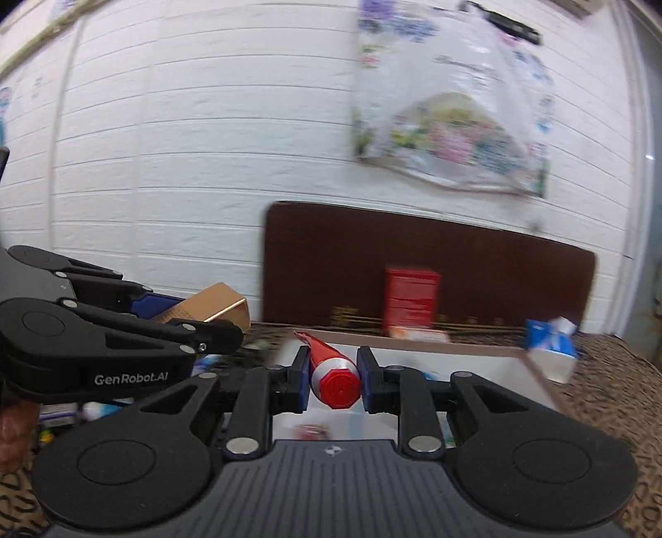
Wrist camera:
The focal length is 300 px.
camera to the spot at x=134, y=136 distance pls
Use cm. About 52.7 cm.
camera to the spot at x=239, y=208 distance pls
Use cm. About 59.0 cm.
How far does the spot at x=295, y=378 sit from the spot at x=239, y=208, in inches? Close to 21.8 in.
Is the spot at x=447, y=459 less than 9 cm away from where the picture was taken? yes
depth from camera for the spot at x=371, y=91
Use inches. That's 19.4 in.
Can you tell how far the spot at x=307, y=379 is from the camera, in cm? 10.7 cm.
